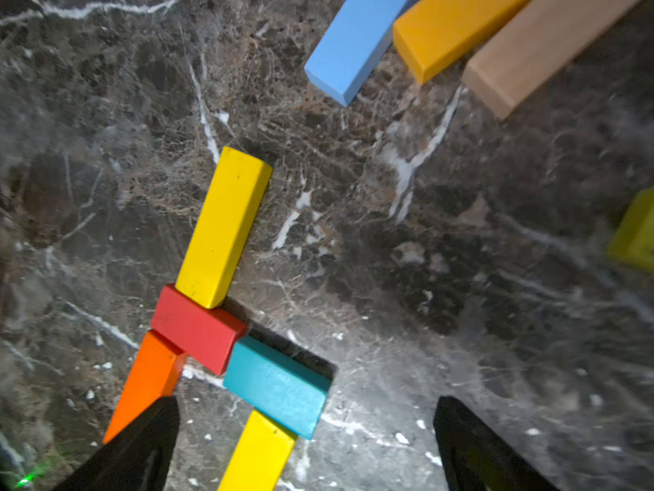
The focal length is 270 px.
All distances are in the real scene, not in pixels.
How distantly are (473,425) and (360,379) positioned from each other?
0.083 m

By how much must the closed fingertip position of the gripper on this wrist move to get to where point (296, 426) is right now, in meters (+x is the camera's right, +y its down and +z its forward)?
(-0.010, 0.040, 0.056)

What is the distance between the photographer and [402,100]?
6.14 inches

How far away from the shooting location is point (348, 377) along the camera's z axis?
0.521ft

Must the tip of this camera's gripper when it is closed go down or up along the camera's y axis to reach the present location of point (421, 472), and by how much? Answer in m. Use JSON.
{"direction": "down", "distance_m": 0.060}

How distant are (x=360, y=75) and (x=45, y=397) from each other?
0.340 m

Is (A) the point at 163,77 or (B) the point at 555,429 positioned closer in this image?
(B) the point at 555,429

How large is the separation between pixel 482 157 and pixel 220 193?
144 millimetres

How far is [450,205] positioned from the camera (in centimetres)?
14.9

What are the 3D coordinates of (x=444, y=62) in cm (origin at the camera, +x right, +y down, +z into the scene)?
(5.8, -8.4, 14.4)

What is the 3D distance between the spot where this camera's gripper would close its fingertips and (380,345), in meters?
0.072

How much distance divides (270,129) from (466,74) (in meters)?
0.108

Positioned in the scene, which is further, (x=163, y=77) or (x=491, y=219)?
(x=163, y=77)

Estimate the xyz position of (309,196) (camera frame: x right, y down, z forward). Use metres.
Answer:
(-0.011, -0.027, 0.166)

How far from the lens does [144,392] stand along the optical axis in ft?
0.571

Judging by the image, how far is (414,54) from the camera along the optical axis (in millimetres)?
141

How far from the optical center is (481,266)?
0.145 metres

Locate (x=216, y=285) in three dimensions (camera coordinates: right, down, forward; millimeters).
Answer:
(-68, 23, 163)

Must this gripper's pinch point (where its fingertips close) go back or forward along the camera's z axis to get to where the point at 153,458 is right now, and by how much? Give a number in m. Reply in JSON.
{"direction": "back", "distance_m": 0.020}

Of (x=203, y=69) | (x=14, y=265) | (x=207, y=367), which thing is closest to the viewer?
(x=207, y=367)

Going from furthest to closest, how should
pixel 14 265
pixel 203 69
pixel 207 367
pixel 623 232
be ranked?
pixel 14 265 → pixel 203 69 → pixel 207 367 → pixel 623 232

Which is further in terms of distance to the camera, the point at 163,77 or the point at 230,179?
the point at 163,77

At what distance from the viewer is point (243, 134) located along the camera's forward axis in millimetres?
177

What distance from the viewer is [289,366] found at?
0.155 metres

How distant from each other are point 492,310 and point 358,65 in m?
0.134

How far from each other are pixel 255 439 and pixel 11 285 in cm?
26.9

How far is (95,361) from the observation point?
0.666 feet
